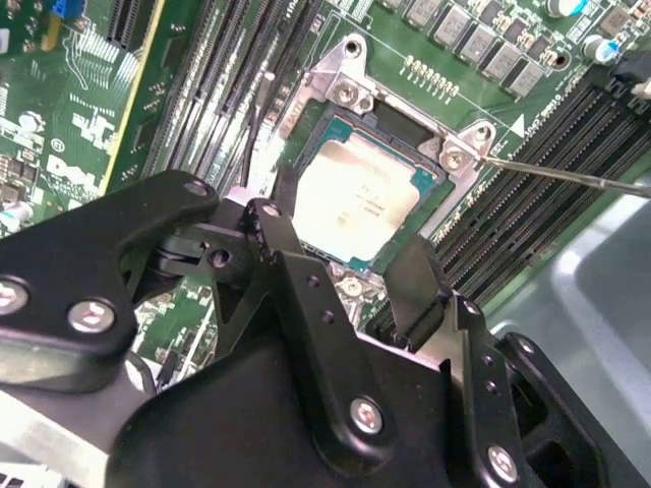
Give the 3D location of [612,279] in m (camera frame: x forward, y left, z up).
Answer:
(0.150, -0.109, -0.014)

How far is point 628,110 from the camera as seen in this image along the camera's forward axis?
0.137 m

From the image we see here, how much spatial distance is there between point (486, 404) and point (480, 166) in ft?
0.318

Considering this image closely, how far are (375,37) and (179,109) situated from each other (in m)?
0.074

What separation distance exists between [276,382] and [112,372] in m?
0.026

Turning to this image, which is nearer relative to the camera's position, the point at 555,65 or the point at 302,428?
the point at 302,428

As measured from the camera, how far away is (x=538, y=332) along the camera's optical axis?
0.547ft

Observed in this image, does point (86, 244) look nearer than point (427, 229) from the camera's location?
Yes

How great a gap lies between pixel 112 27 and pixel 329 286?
0.363ft

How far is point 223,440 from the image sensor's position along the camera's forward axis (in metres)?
0.057

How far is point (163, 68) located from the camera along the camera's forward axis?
0.124 meters

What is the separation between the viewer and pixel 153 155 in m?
0.154

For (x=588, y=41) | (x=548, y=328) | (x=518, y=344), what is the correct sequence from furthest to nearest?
(x=548, y=328) → (x=588, y=41) → (x=518, y=344)

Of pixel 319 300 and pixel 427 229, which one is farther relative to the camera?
pixel 427 229

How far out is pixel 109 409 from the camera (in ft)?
0.193

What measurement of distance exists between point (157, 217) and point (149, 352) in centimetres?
16.2

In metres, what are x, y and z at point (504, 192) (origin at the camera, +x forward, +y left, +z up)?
(0.157, -0.070, 0.019)

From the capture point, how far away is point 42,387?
0.185 feet

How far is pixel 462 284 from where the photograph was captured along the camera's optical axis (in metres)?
0.183

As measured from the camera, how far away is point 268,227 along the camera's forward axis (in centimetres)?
10.2

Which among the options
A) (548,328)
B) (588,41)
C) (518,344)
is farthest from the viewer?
(548,328)

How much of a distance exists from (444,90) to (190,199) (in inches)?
3.81

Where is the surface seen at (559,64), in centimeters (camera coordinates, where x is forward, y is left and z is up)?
(13.5, -8.0, 6.0)
